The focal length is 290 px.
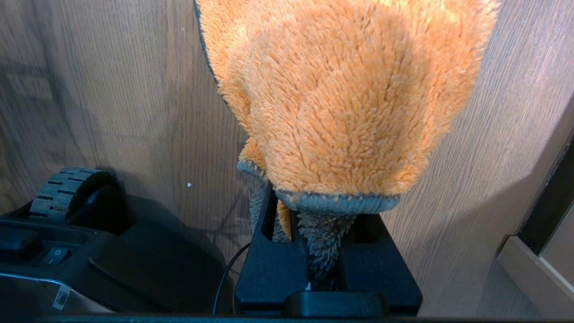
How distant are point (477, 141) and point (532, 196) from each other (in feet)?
0.490

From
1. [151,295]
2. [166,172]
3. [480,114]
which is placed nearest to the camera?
[151,295]

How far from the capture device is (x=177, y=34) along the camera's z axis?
0.387m

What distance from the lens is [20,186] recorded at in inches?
20.40

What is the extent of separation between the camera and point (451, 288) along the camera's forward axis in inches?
21.75

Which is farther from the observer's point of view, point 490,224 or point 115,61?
point 490,224

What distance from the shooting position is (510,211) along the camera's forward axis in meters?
0.477

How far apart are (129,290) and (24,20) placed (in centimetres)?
39.6

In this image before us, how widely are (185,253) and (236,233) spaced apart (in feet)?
0.304

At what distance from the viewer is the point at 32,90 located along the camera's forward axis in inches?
17.32

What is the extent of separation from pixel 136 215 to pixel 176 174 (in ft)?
0.421

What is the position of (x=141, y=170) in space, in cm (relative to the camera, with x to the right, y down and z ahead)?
(-24.9, 1.1, 48.8)

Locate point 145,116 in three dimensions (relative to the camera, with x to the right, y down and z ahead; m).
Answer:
(-0.222, -0.073, 0.446)

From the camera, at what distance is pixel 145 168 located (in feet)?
1.595

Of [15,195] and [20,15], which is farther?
[15,195]

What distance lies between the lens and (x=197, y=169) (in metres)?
0.479

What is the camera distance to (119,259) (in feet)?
1.130

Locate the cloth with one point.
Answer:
(345, 99)
